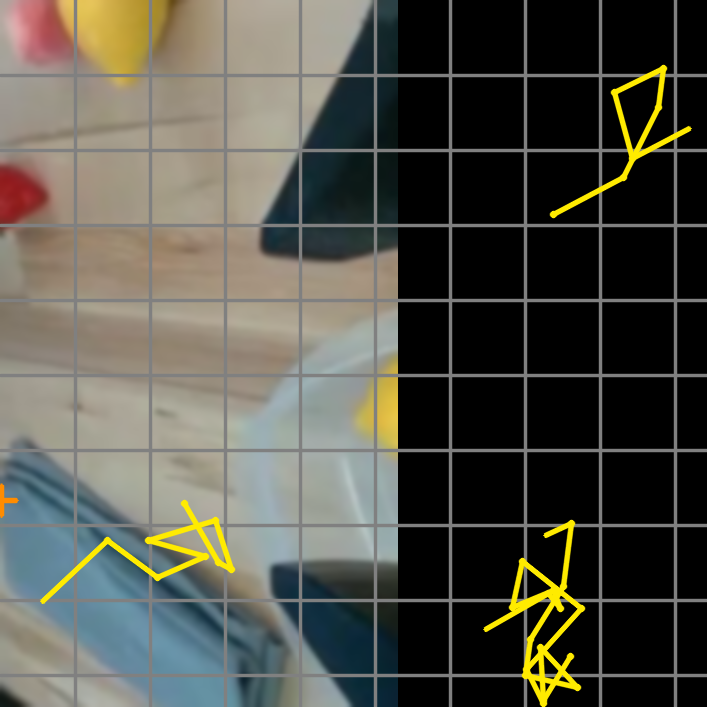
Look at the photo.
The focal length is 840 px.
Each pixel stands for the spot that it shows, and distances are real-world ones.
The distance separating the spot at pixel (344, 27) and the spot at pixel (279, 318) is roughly 11 cm.
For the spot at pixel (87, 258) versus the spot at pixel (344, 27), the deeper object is the spot at pixel (87, 258).
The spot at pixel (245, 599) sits 44 cm from the camera.
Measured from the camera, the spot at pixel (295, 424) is 35 cm away.
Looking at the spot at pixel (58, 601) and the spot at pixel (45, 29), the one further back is the spot at pixel (58, 601).
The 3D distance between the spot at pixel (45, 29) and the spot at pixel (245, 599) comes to 29 cm.
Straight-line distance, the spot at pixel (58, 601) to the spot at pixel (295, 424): 28 cm.
